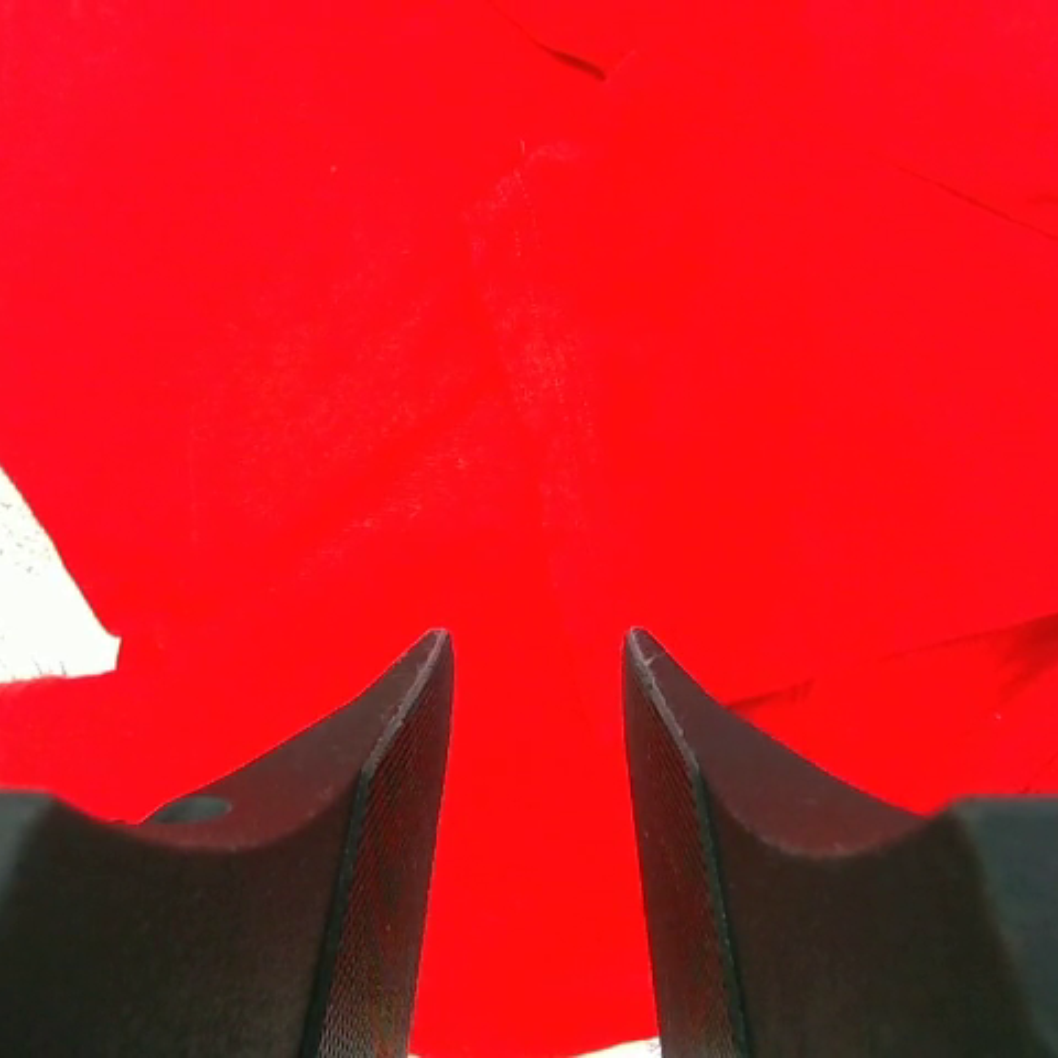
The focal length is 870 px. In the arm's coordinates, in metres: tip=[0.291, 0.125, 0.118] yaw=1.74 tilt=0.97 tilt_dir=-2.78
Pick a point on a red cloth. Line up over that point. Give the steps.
Red cloth: pixel (799, 340)
Where the gripper would land: (634, 631)
Gap right in the image ~ 0.046 m
Gap up in the image ~ 0.079 m
Image right, in the arm's axes = (cos(yaw), sin(yaw)) = (cos(1.74), sin(1.74)) = (-0.168, 0.986)
Image up, in the arm's axes = (-sin(yaw), cos(yaw)) = (-0.986, -0.168)
Move = gap right * image right + gap up * image up = 0.046 * (-0.168, 0.986) + 0.079 * (-0.986, -0.168) = (-0.086, 0.032) m
New position = tip + move = (0.291, 0.125) + (-0.086, 0.032) = (0.205, 0.157) m
Length of the move = sqrt((-0.086)**2 + 0.032**2) = 0.092 m
Lined up before moving (within 0.02 m)? 0.092 >= 0.02, so no
